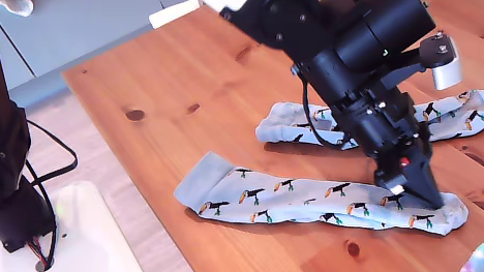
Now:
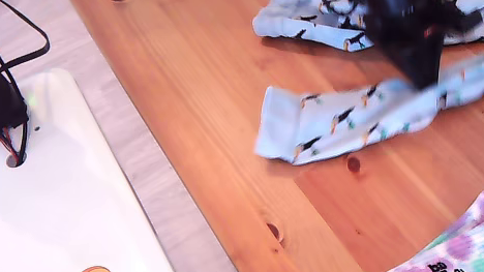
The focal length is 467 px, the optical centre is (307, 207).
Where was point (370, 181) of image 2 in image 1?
[370, 263]
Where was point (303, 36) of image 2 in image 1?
[300, 140]
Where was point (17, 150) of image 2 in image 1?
[45, 256]
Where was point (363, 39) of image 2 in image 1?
[353, 140]
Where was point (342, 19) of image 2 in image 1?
[334, 123]
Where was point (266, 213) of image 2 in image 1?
out of view
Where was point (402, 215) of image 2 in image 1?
out of view
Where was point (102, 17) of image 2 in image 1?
[123, 134]
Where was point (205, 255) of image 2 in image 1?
out of view
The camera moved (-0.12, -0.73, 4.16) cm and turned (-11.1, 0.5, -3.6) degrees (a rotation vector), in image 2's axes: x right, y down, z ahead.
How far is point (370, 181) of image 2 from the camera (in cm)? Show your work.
Match in image 1: (370, 263)
Lens distortion: small
With the camera's turn undone = (370, 263) rotated by (11.1, -0.5, 3.6) degrees = (365, 176)
Shift in x = 365 − 370 = -5 px, too small to triangulate
Estimated depth ≈ 42.2 cm
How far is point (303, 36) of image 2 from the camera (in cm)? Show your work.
Match in image 1: (300, 140)
Lens distortion: small
With the camera's turn undone = (300, 140) rotated by (11.1, -0.5, 3.6) degrees = (303, 43)
Shift in y = 43 − 36 = 7 px, too small to triangulate
Estimated depth ≈ 49.8 cm
